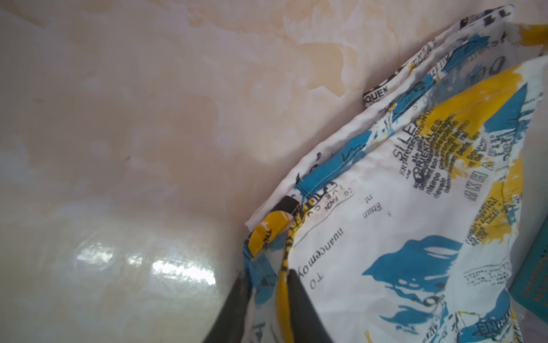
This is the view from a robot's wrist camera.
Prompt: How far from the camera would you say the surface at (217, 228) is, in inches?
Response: Depth: 4.6 inches.

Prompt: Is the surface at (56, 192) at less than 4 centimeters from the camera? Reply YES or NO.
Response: NO

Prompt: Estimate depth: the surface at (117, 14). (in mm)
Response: Maybe 81 millimeters.

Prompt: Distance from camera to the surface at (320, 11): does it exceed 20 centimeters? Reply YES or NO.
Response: NO

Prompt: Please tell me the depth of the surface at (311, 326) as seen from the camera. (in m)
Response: 0.061 meters from the camera.

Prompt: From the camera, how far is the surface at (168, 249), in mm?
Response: I'd say 109 millimeters.

